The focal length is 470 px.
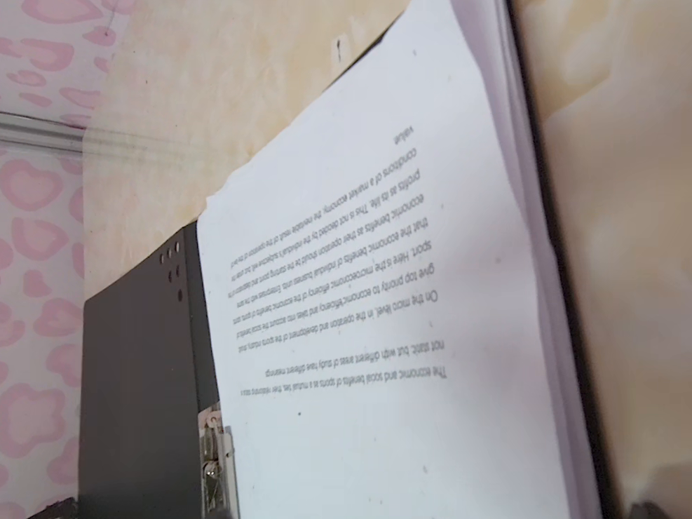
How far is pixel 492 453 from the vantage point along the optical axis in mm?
113

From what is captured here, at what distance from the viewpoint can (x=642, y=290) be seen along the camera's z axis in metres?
0.087

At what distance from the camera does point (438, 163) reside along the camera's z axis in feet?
0.431

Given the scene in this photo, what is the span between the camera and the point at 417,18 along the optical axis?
0.142 metres

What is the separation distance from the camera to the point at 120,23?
0.565 m

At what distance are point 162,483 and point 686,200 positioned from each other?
0.332m

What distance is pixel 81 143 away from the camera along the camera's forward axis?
0.802m

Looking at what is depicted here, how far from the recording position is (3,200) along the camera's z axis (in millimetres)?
765

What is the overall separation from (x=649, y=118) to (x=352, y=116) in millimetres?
103

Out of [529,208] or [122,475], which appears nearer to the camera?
[529,208]

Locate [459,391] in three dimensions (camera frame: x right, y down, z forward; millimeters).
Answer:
(31, 33, 123)

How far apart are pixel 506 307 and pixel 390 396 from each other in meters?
0.052

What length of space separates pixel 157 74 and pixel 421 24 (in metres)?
0.327

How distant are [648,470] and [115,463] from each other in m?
0.424

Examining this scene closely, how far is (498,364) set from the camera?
112 mm

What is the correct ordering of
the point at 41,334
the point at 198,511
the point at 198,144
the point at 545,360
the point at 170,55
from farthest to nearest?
the point at 41,334 → the point at 170,55 → the point at 198,144 → the point at 198,511 → the point at 545,360

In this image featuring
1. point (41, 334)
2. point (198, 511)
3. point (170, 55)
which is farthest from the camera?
point (41, 334)

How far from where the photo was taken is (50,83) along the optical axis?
681mm

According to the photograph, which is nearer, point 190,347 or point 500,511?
point 500,511

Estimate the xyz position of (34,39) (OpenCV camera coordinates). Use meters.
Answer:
(-0.335, -0.228, 0.596)

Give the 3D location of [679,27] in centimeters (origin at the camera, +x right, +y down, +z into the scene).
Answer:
(6.5, -4.3, 8.2)

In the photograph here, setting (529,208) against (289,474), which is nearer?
(529,208)

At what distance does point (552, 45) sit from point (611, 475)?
0.305 ft
